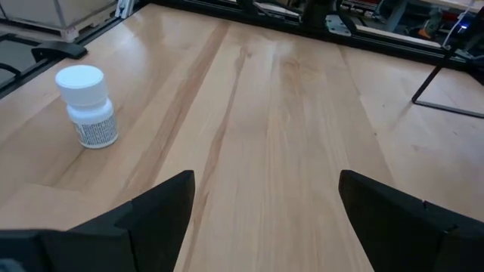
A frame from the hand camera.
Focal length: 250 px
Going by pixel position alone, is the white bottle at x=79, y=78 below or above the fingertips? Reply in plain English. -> The white bottle at x=79, y=78 appears above the fingertips in the image.
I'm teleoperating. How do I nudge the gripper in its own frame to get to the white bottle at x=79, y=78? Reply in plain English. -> It's 5.4 inches to the left, 1.2 inches up and 3.7 inches forward.
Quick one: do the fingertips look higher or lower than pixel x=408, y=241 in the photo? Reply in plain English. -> The fingertips are higher in the photo.
